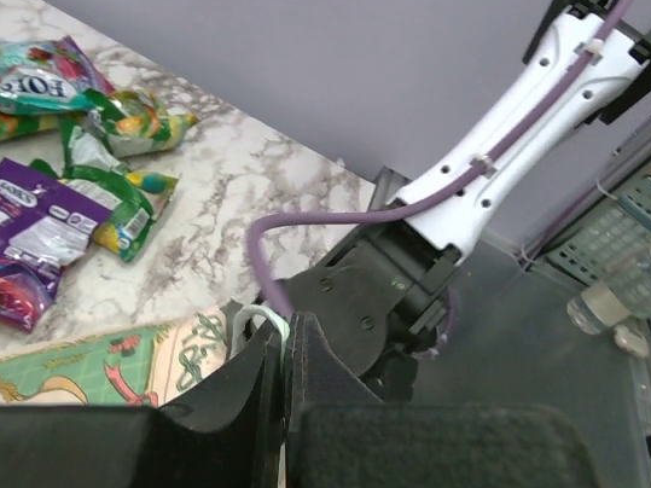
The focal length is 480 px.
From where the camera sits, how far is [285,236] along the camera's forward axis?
65.2 cm

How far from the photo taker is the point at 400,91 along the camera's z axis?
29.23 inches

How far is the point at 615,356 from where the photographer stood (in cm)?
78.1

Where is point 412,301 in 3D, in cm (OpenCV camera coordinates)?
(5.4, 3.6, 29.8)

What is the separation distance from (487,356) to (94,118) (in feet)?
1.960

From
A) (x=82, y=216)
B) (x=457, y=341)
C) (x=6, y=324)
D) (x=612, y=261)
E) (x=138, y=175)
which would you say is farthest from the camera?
(x=612, y=261)

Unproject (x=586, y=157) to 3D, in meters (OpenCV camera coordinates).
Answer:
(0.399, -0.132, 0.736)

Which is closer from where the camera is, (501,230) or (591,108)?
(591,108)

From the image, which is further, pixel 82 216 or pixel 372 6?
pixel 372 6

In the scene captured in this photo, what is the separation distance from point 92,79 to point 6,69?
0.132 metres

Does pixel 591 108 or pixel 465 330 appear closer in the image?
pixel 591 108

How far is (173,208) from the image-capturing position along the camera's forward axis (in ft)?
1.973

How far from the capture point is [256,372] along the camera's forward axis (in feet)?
0.301

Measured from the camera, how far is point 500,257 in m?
0.822

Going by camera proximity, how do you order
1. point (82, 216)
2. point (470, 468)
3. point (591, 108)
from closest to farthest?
point (470, 468)
point (591, 108)
point (82, 216)

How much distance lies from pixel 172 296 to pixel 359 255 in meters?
0.294

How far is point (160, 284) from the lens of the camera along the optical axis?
52.5 cm

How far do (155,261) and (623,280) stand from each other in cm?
68.6

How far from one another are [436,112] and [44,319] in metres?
0.606

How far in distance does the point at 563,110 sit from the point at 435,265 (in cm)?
12.5

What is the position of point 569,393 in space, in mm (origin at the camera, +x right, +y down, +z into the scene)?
(355, 217, 684)

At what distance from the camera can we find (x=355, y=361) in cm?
21.2

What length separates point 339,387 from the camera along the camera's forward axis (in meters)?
0.085
